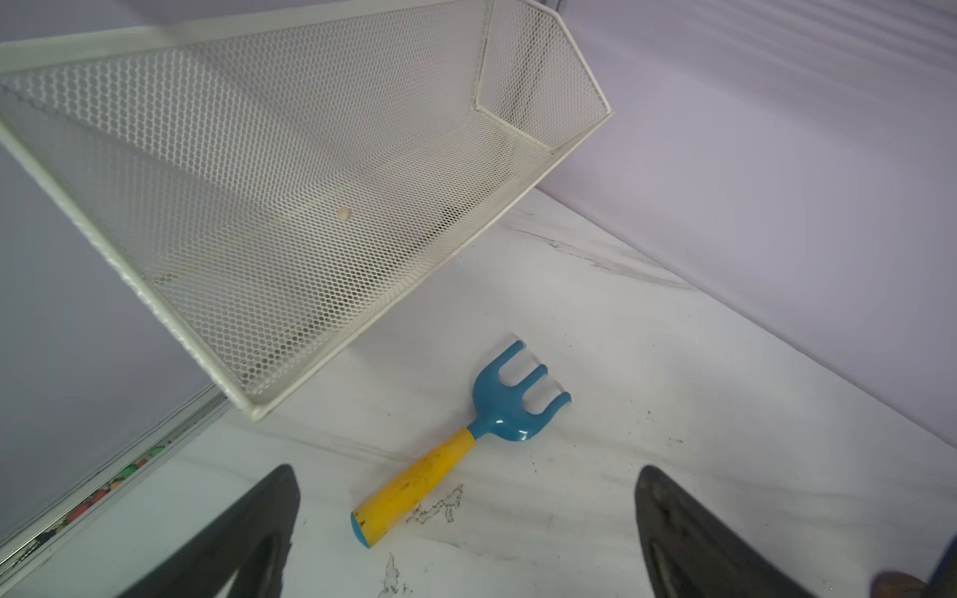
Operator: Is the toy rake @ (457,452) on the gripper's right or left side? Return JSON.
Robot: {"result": "left"}
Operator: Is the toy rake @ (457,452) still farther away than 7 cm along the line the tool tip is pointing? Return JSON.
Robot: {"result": true}
